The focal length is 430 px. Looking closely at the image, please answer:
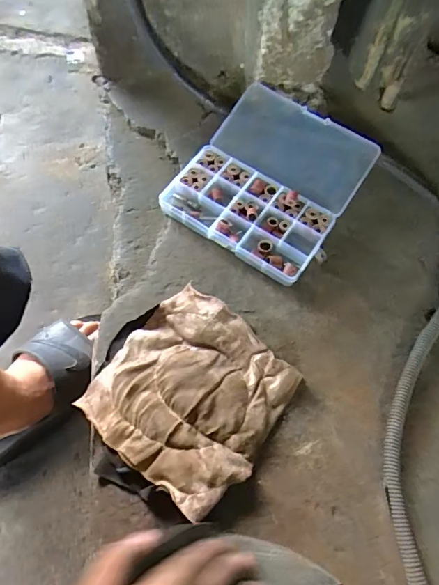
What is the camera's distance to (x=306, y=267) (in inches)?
17.34

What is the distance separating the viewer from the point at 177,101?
53.5cm

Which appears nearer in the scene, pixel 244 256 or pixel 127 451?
pixel 127 451

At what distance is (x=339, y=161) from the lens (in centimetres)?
48.5

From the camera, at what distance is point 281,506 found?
14.04 inches

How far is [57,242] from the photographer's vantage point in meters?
0.71

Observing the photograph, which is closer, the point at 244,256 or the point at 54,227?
the point at 244,256

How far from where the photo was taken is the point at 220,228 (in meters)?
0.45

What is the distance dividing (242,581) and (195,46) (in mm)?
557

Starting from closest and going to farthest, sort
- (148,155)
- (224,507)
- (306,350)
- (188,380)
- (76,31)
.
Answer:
(224,507) → (188,380) → (306,350) → (148,155) → (76,31)

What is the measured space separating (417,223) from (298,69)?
0.751 ft

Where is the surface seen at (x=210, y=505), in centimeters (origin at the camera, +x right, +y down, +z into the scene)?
(-0.7, 17.0, 34.0)

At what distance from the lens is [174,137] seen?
0.53 m

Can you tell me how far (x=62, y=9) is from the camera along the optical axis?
3.179 feet

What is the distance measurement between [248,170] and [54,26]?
80.0cm

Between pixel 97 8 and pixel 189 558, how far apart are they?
1.756 ft

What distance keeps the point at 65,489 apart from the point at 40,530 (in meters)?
0.05

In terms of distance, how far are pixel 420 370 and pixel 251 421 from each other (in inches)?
6.68

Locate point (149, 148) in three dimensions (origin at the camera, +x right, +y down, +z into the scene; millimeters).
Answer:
(-86, -176, 522)

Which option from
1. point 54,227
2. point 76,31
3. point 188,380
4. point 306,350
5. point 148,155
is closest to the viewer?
point 188,380

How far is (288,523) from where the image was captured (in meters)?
0.35

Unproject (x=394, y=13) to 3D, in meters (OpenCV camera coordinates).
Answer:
(0.173, -0.275, 0.420)

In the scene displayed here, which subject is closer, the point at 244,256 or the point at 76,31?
the point at 244,256
